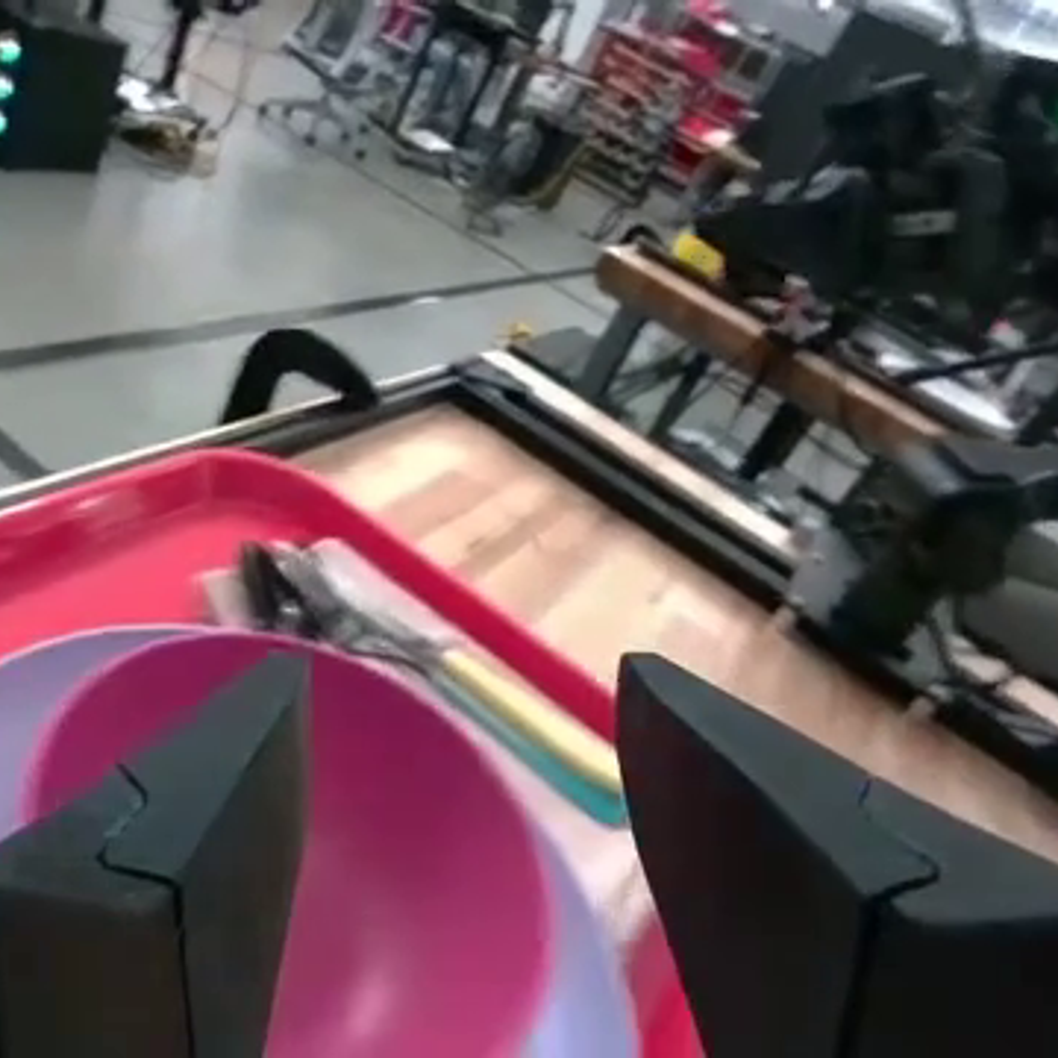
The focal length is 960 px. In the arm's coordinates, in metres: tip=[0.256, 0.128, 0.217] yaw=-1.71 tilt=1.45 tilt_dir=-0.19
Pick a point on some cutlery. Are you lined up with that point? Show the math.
Cutlery: pixel (386, 636)
Going straight down, the gripper lands: below the image
Gap right in the image ~ 0.059 m
Gap up in the image ~ 0.312 m
Image right, in the arm's axes = (cos(yaw), sin(yaw)) = (cos(-1.71), sin(-1.71)) = (-0.139, -0.990)
Image up, in the arm's axes = (-sin(yaw), cos(yaw)) = (0.990, -0.139)
Move = gap right * image right + gap up * image up = 0.059 * (-0.139, -0.990) + 0.312 * (0.990, -0.139) = (0.301, -0.102) m
Target = tip + move = (0.256, 0.128) + (0.301, -0.102) = (0.557, 0.026) m
Length of the move = sqrt(0.301**2 + (-0.102)**2) = 0.318 m
Lined up (within 0.02 m)? 0.318 >= 0.02, so no
